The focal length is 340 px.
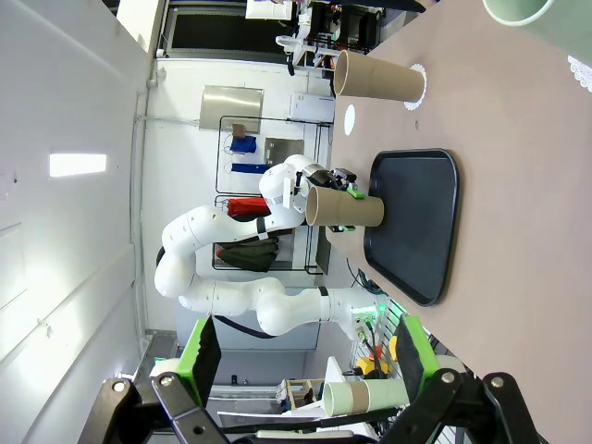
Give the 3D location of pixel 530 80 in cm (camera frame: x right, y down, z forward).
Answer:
(28.1, -18.5, 30.5)

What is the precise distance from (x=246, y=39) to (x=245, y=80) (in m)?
0.67

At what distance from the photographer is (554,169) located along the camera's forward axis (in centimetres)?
28.5

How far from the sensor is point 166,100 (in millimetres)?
3961

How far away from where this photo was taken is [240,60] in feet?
13.24

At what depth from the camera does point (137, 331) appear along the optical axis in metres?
4.14

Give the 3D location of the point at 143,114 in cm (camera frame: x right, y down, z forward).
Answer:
(-202.3, -155.4, 386.7)

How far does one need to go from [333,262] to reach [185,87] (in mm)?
2987

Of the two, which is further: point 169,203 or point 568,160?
point 169,203

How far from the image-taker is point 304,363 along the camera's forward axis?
16.605 ft

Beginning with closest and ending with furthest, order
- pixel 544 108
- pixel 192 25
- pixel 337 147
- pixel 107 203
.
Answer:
pixel 544 108 < pixel 337 147 < pixel 107 203 < pixel 192 25

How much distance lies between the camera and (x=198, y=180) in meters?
4.19

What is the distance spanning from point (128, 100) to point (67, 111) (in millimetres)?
1344

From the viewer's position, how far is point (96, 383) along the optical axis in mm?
2708

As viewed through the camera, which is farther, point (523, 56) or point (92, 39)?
point (92, 39)

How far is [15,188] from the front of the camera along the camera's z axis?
1557 mm

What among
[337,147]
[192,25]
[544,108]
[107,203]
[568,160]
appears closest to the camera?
[568,160]

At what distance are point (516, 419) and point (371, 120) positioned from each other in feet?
2.71

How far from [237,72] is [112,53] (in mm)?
1774

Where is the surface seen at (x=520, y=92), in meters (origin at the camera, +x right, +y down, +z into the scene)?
(0.277, -0.176, 0.326)

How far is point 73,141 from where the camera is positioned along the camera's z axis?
227.7 cm

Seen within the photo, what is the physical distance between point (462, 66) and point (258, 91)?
4.07 m

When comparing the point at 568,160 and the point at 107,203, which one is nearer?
the point at 568,160
